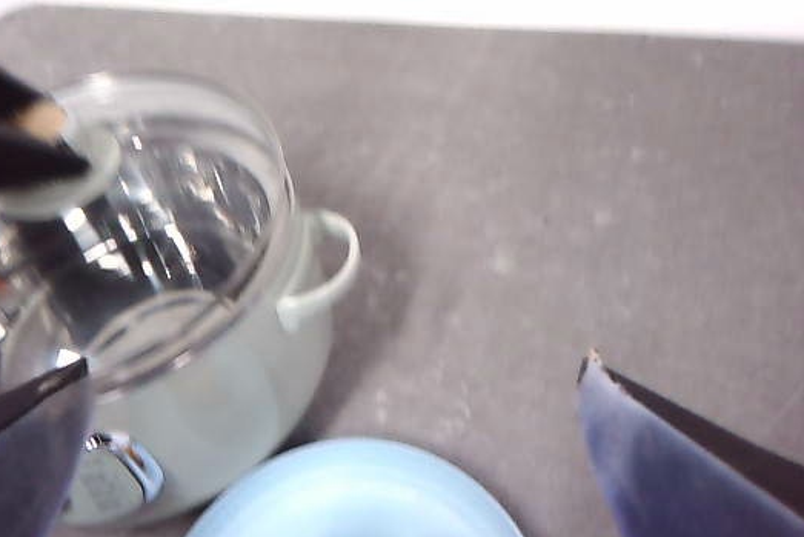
Question: As the image shows it, is the lid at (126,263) left or right of the plate at (375,499)?
Answer: Left.

Question: Against the lid, is the plate at (375,499) down or up in the picture?
Answer: Down.

